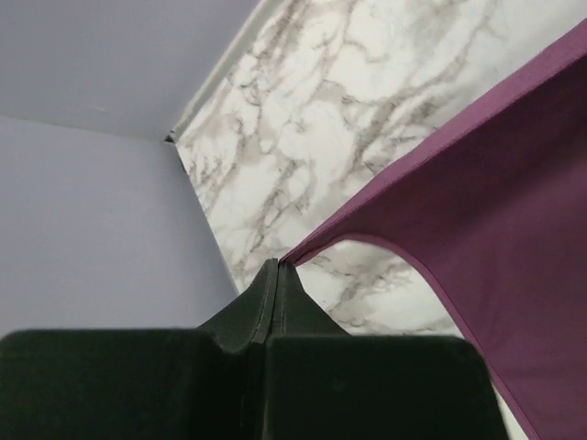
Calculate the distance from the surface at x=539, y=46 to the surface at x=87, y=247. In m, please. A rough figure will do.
About 0.46 meters
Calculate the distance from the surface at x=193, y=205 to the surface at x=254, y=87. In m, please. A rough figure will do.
About 0.20 meters
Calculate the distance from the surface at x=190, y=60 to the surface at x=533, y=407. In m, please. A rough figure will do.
About 0.51 meters
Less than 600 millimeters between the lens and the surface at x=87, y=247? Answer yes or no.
Yes
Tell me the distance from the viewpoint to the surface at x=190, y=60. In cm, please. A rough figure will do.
About 46 centimeters
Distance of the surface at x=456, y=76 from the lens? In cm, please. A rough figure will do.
About 29 centimeters
